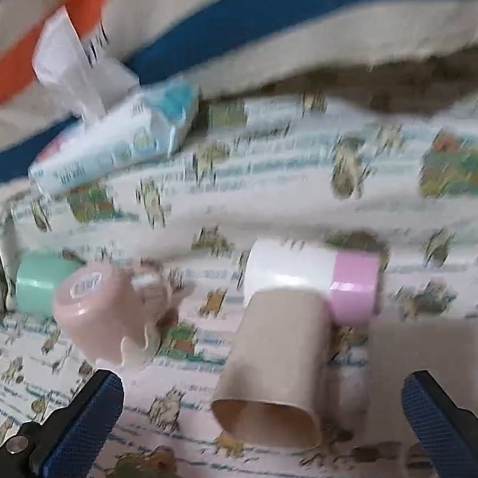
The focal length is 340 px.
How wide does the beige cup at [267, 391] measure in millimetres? About 63 mm, judging by the image.
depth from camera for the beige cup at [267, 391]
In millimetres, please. Looks like 187 mm.
